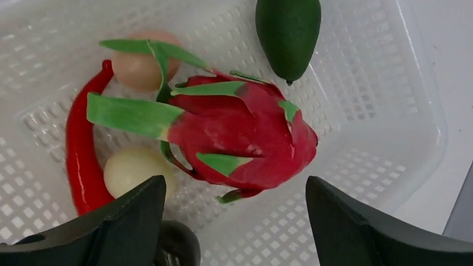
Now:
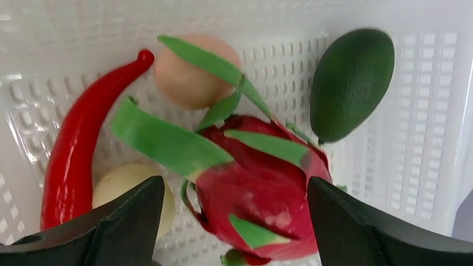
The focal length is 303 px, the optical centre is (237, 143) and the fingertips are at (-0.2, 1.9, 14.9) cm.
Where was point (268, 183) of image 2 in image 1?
[219, 119]
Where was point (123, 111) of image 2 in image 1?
[91, 103]
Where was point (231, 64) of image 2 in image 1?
[165, 42]
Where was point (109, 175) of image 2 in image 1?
[110, 160]
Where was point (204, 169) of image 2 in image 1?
[167, 127]
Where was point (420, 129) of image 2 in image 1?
[376, 44]
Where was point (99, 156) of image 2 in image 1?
[104, 151]
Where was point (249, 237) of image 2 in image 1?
[220, 167]
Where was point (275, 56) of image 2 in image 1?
[219, 26]
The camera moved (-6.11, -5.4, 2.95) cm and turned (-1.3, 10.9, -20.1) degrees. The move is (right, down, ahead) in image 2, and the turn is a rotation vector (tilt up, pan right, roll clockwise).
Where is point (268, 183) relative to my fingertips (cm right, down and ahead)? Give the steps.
Same point in image 1: (219, 119)
Lens distortion: small
Without the rotation = (219, 119) rotated by (1.3, -10.9, 20.1) degrees = (172, 96)
Disparity in x = 172 - 268 = -96 px
Pixels from centre = 172 - 237 = -65 px
Depth = (focal length * move right - pixels from centre * move ahead) / disparity = (303 * (-6.11) - (-65) * 2.95) / (-96) = (-1851.33 - (-191.75)) / (-96) = -1659.58 / (-96) = 17.3 cm
Right of the camera = (x - centre x) * depth / focal length = (268 - 237) * 17.3 / 303 = 1.8 cm
Down from the camera = (y - centre y) * depth / focal length = (183 - 143) * 17.3 / 303 = 2.3 cm
From the fingertips = (right, down, depth) - fingertips = (1.8, 2.3, 17.3) - (-0.2, 1.9, 14.9) = (2.0, 0.4, 2.4) cm
Is that point where the fingertips would close? no
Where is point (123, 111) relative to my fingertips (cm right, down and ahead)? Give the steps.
Same point in image 1: (91, 103)
Lens distortion: small
Without the rotation = (91, 103) rotated by (1.3, -10.9, 20.1) degrees = (40, 27)
Disparity in y = 27 - 111 = -84 px
Pixels from centre = 27 - 143 = -116 px
Depth = (focal length * move down - pixels from centre * move ahead) / disparity = (303 * (-5.4) - (-116) * 2.95) / (-84) = (-1636.2 - (-342.2)) / (-84) = -1294 / (-84) = 15.4 cm
Right of the camera = (x - centre x) * depth / focal length = (123 - 237) * 15.4 / 303 = -5.8 cm
Down from the camera = (y - centre y) * depth / focal length = (111 - 143) * 15.4 / 303 = -1.6 cm
From the fingertips = (right, down, depth) - fingertips = (-5.8, -1.6, 15.4) - (-0.2, 1.9, 14.9) = (-5.6, -3.5, 0.5) cm
Is that point where the fingertips would close? no
